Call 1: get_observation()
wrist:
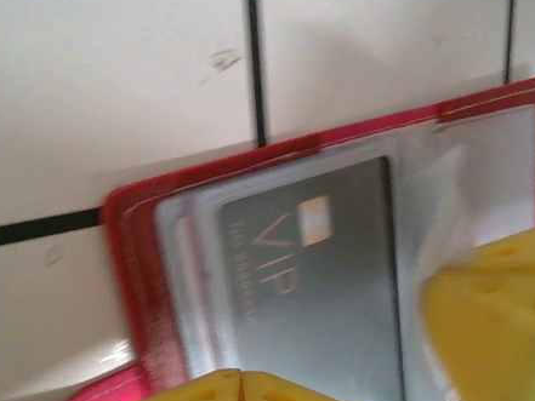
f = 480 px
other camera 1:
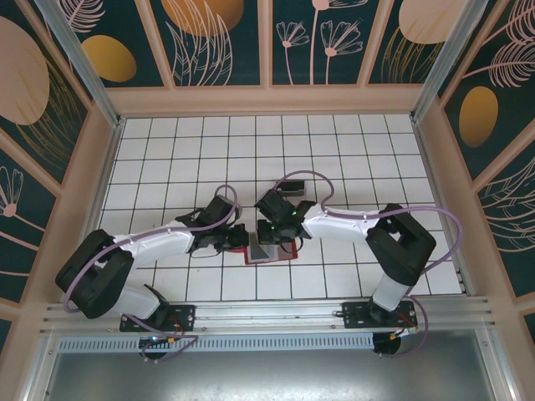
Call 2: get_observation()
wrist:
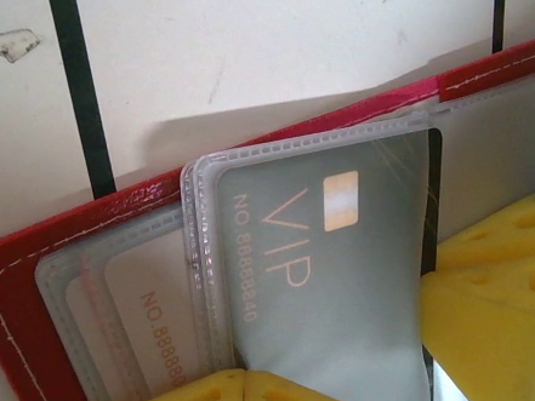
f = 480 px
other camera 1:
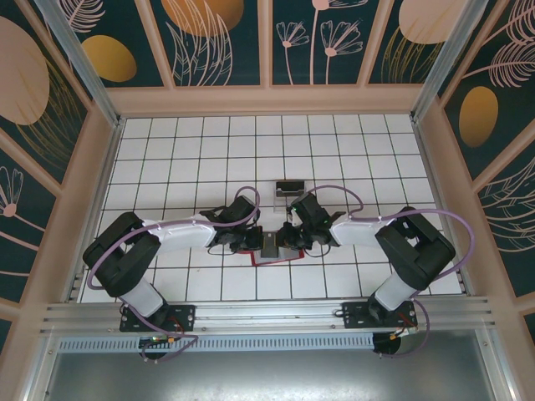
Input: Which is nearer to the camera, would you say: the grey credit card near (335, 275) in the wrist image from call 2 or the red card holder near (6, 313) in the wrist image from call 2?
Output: That's the red card holder.
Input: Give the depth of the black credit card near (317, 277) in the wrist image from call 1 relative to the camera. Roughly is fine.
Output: 13 cm or so.
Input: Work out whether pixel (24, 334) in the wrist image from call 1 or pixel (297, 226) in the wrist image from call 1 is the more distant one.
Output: Looks like pixel (297, 226) in the wrist image from call 1.
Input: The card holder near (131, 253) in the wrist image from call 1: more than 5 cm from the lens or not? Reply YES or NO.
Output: YES.
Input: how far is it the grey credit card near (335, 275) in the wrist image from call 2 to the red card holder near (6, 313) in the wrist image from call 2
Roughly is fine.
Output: Around 6 cm.
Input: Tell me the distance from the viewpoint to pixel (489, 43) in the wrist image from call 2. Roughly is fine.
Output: Its depth is about 12 cm.
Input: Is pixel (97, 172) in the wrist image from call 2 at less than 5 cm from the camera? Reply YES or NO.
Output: NO.
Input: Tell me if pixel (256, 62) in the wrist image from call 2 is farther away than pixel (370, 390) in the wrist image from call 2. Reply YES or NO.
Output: NO.
